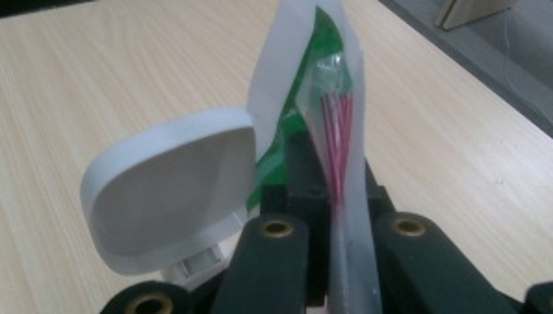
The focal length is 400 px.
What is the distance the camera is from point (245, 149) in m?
0.144

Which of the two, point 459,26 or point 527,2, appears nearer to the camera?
point 459,26

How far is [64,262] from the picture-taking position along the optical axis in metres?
0.274

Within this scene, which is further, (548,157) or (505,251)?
(548,157)

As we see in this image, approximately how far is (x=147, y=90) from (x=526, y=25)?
2060mm

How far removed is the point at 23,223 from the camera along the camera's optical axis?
28.4 centimetres

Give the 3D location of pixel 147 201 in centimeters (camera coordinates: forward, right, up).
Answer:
(13.9, -4.4, -1.5)

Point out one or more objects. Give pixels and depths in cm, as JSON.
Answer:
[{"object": "lid", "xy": [169, 190], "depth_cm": 14.2}]

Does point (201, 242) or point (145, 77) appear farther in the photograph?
point (145, 77)

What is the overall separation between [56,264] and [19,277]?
0.072 ft

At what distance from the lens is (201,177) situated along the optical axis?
0.146m

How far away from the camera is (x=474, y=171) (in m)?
0.383

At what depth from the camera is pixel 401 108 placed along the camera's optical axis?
0.419 metres

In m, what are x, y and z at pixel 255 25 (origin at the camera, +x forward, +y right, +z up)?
(0.463, -0.025, 0.154)

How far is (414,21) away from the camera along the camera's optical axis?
171.9 cm

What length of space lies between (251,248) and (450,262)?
31mm

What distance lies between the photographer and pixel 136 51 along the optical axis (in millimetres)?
405

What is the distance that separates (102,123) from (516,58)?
5.973ft
